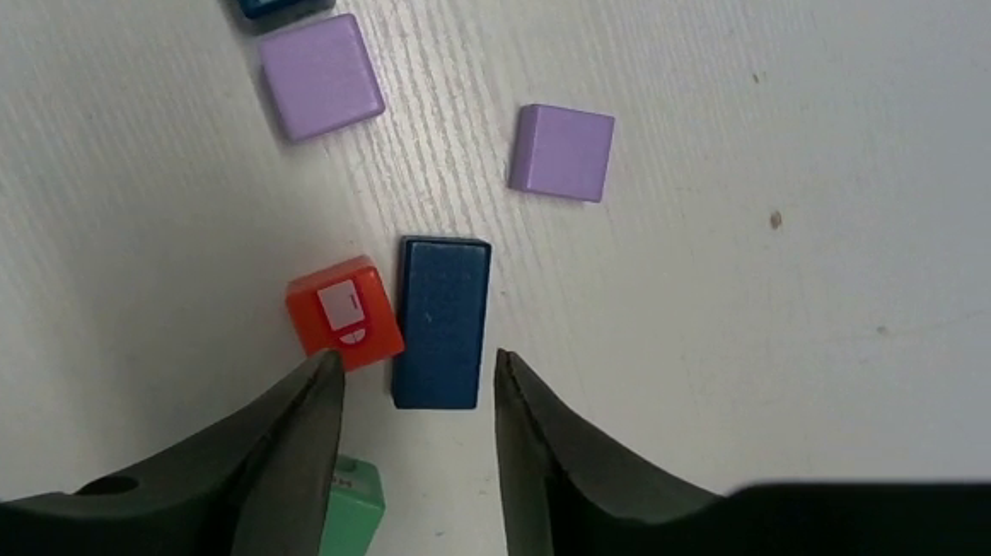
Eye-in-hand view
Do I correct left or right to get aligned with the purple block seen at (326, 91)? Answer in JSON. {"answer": "left"}
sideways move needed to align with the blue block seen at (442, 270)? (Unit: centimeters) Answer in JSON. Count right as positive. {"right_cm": 0.5}
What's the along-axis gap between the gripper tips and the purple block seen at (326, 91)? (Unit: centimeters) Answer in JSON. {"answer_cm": 8.6}
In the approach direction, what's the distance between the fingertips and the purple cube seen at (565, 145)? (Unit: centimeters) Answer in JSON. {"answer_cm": 10.1}
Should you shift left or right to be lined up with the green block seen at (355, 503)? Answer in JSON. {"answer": "left"}
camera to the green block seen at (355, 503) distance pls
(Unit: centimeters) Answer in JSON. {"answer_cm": 22.0}
